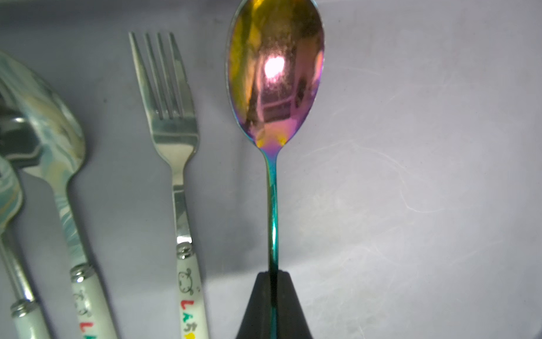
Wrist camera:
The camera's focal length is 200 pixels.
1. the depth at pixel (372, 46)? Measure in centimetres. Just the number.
11
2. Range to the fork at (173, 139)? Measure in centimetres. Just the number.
10
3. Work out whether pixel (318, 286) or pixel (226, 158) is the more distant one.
pixel (318, 286)
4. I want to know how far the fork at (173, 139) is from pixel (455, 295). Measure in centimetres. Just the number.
21
